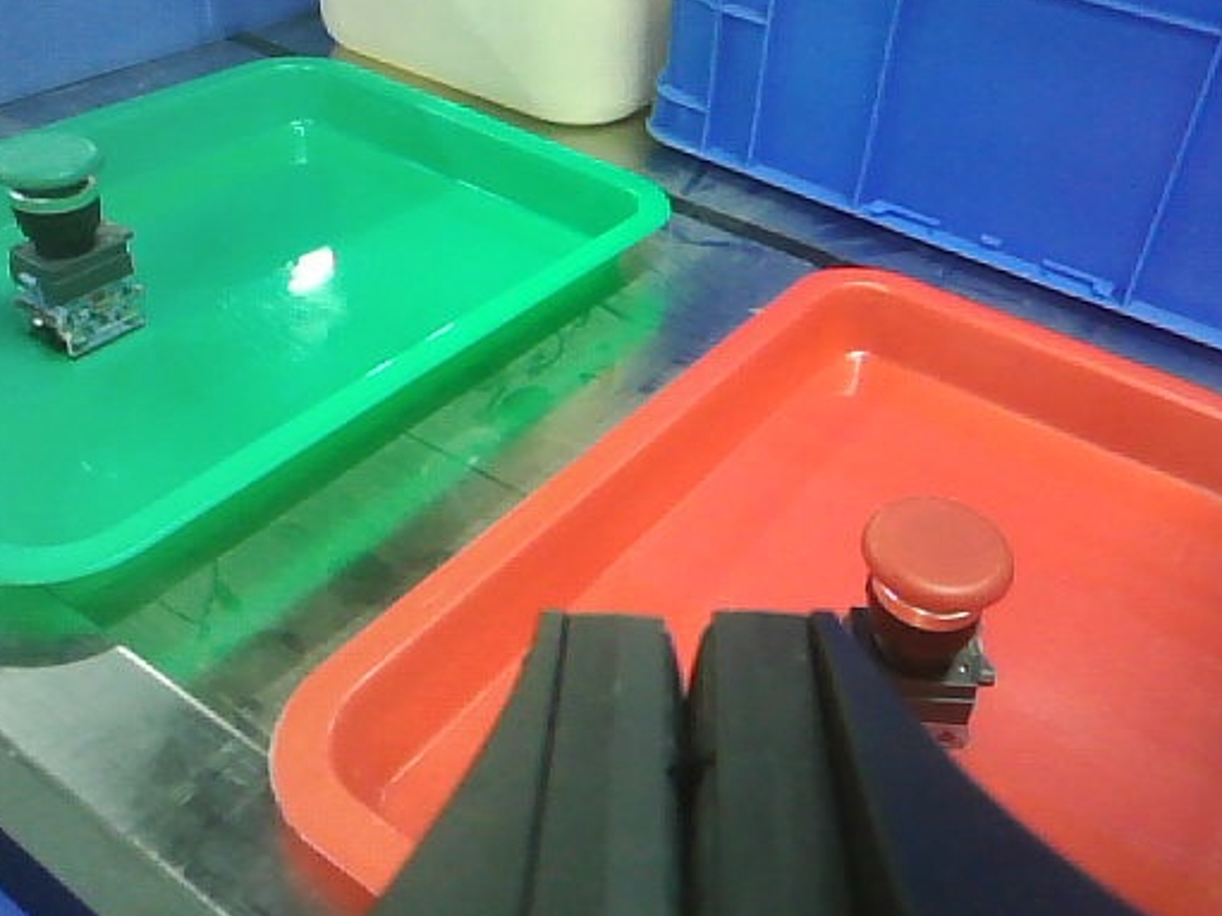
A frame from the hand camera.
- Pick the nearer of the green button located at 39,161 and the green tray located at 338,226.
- That's the green button.
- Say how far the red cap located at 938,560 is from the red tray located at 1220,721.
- Approximately 12.8cm.
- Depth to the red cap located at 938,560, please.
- Its depth is about 29.4cm.
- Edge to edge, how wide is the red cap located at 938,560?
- Close to 3.6cm.
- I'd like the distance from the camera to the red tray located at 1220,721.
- That's 35.6cm.
